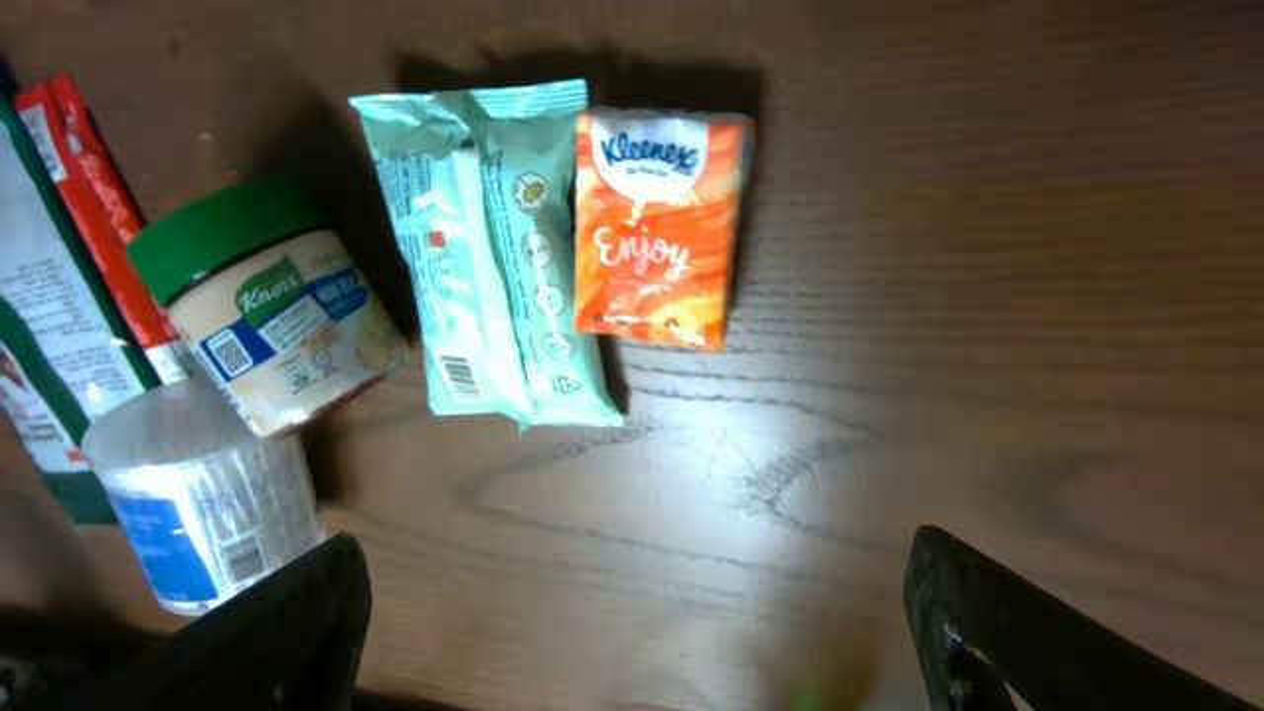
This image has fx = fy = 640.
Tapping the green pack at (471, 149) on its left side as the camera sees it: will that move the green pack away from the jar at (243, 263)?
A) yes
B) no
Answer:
A) yes
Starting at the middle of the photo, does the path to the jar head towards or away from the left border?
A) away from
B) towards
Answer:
B) towards
